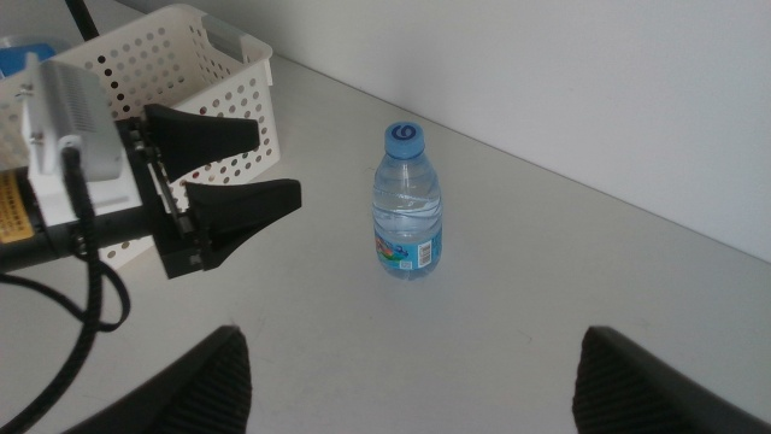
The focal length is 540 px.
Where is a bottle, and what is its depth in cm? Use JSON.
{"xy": [405, 191], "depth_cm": 46.3}
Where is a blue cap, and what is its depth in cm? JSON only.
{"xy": [405, 144], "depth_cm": 43.6}
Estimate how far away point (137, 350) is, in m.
0.51
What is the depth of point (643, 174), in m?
0.57
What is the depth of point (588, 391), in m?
0.11
